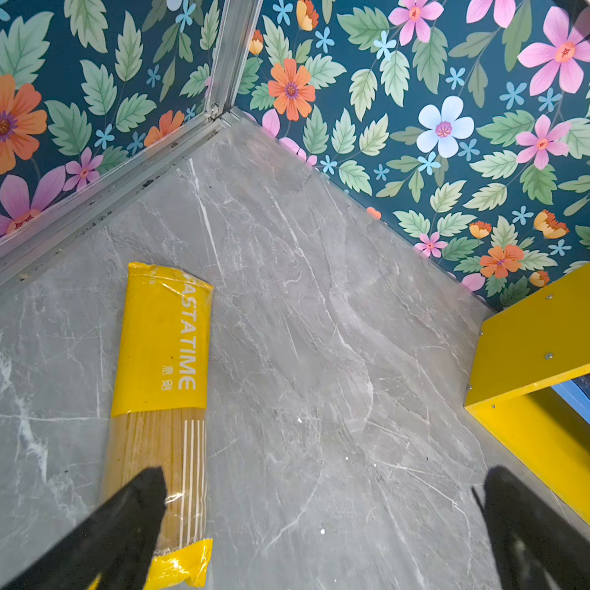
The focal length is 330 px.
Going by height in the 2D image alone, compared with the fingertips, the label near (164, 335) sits higher.
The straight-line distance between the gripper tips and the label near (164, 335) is 27.8cm.
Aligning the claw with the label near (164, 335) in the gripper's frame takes 15.5cm left and 8.7cm down.
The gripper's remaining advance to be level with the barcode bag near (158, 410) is 15.8cm.
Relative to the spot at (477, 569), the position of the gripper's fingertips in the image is higher.
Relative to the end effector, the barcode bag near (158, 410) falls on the left.
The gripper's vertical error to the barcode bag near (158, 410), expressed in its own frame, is 12.5cm down.
